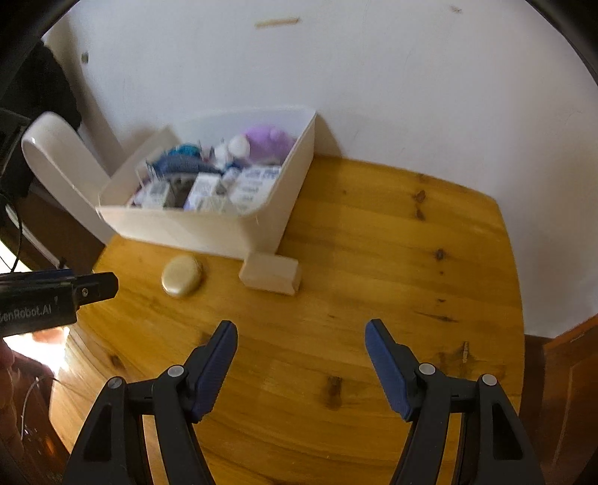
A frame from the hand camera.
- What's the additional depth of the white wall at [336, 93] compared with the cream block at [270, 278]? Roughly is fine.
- 0.04 metres
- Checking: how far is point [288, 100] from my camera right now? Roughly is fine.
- 0.29 metres
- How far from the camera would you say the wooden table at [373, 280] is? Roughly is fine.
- 0.23 metres
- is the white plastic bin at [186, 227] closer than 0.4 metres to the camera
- Yep
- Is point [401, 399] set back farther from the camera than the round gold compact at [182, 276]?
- Nope
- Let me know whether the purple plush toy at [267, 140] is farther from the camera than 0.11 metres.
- Yep
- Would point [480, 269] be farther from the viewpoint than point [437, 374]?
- Yep
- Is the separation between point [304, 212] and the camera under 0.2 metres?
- Nope
